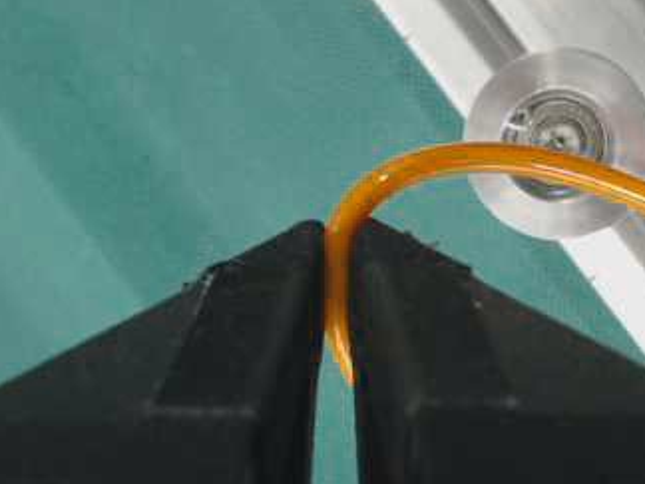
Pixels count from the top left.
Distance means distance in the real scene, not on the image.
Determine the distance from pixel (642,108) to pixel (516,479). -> About 14.5 cm.
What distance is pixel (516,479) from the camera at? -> It's 7.8 cm away.
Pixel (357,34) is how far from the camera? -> It's 28.8 cm away.
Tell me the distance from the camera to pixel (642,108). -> Close to 21.2 cm.
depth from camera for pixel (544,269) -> Roughly 28.8 cm.
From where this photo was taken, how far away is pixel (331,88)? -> Approximately 29.1 cm.
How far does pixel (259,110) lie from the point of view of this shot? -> Depth: 29.6 cm.
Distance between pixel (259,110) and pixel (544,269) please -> That's roughly 7.4 cm.
